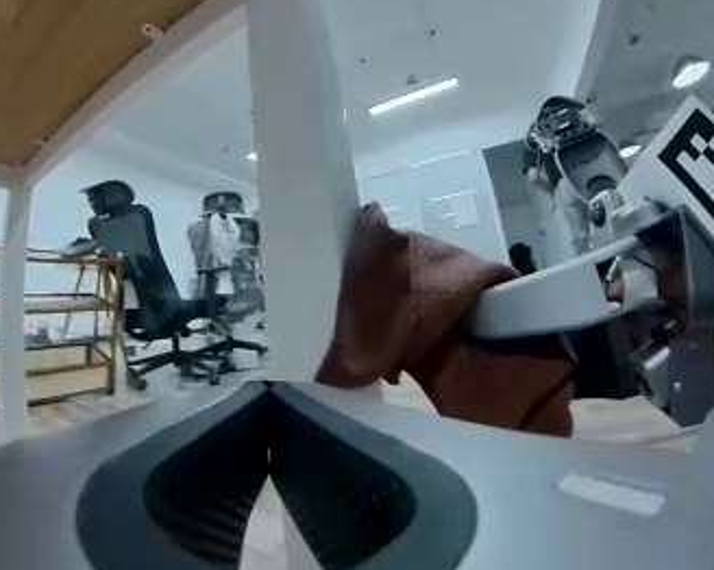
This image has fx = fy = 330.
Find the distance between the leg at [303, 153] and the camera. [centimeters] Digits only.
18.0

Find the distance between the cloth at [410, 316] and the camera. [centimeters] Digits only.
17.8

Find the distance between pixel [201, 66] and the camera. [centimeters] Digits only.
342.8

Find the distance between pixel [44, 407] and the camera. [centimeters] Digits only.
94.6

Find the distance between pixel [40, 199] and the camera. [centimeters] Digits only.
256.5

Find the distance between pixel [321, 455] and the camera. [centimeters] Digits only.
8.5

